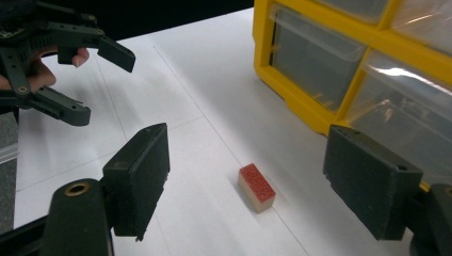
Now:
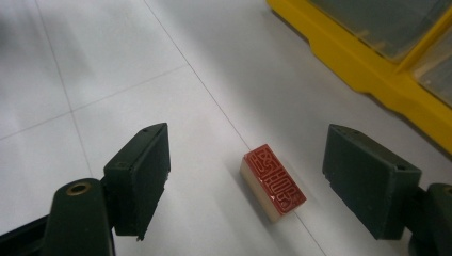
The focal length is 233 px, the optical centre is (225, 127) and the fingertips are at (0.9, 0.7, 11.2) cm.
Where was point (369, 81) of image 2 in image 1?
[322, 126]
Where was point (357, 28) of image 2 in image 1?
[313, 92]
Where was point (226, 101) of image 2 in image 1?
[229, 139]
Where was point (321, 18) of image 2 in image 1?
[291, 86]
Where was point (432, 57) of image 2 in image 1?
[354, 111]
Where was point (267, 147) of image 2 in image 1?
[253, 165]
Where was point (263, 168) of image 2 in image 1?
[250, 176]
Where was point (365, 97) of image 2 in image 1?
[322, 136]
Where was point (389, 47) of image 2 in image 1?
[333, 105]
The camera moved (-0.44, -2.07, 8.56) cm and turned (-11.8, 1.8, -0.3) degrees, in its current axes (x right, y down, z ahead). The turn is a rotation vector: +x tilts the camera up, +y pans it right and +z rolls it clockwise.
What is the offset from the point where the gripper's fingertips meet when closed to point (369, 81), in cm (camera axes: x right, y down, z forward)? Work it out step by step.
In image 1: (322, 126)
Lens distortion: small
Corrected for the turn = (322, 126) rotated by (11.8, -1.8, 0.3) degrees = (316, 78)
Shift in x = 316 - 369 = -53 px
Pixels from centre = 316 - 225 = 91 px
Depth = (focal length · move right - pixels from centre · move ahead) / shift = (233 · (-0.44) - 91 · 8.56) / (-53) = (-102.52 - 778.96) / (-53) = -881.48 / (-53) = 16.6 cm
Right of the camera = (x - centre x) · depth / focal length = (369 - 225) · 16.6 / 233 = 10.3 cm
Down from the camera = (y - centre y) · depth / focal length = (81 - 127) · 16.6 / 233 = -3.3 cm
Offset = (right, down, depth) - fingertips = (10.3, -3.3, 16.6) - (0.9, 0.7, 11.2) = (9.4, -4.0, 5.4) cm
Would closing now pinch that exact spot? no
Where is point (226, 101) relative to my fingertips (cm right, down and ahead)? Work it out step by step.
In image 1: (229, 139)
Lens distortion: small
Corrected for the turn = (229, 139) rotated by (11.8, -1.8, 0.3) degrees = (222, 91)
Shift in y = 91 - 101 = -10 px
Pixels from centre = 91 - 127 = -36 px
Depth = (focal length · move down - pixels from centre · move ahead) / shift = (233 · (-2.07) - (-36) · 8.56) / (-10) = (-482.31 - (-308.16)) / (-10) = -174.15 / (-10) = 17.4 cm
Right of the camera = (x - centre x) · depth / focal length = (226 - 225) · 17.4 / 233 = 0.1 cm
Down from the camera = (y - centre y) · depth / focal length = (101 - 127) · 17.4 / 233 = -1.9 cm
Offset = (right, down, depth) - fingertips = (0.1, -1.9, 17.4) - (0.9, 0.7, 11.2) = (-0.8, -2.6, 6.2) cm
Would closing now pinch that exact spot? no
